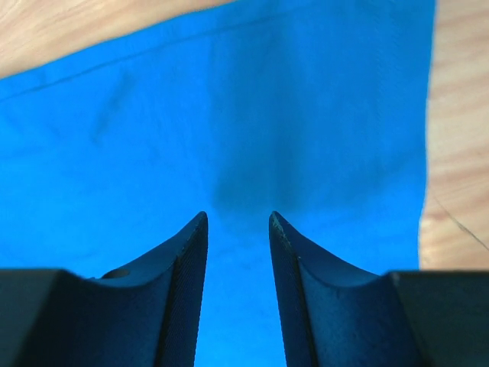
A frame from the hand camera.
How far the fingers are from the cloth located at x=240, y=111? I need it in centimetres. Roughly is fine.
5
